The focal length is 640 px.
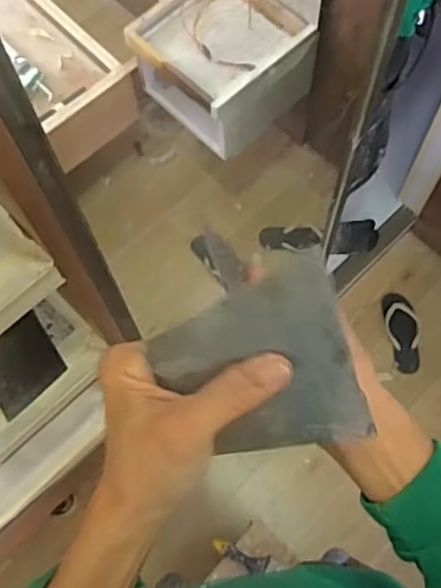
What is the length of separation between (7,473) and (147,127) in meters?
1.468

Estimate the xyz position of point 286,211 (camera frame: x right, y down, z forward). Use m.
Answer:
(0.222, -0.270, 2.119)

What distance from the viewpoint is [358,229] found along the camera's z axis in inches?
73.65

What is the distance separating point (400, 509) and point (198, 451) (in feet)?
0.561

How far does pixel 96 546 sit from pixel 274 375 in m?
0.129

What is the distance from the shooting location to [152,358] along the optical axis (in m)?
0.319

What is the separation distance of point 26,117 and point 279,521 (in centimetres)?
154.8

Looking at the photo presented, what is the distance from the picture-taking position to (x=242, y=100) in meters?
1.643

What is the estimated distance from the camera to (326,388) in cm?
32.2

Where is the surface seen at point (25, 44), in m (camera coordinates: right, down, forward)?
(-0.563, -0.720, 1.917)

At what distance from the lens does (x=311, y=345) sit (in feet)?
1.032

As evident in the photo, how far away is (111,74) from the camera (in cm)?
180.9

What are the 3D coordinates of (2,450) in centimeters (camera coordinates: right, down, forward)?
(-27.4, 19.8, 81.6)

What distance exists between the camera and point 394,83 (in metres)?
1.247

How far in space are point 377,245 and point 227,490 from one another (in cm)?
85.0

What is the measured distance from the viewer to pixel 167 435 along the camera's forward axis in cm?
29.9

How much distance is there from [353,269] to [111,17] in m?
1.256

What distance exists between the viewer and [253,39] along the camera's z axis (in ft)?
5.471
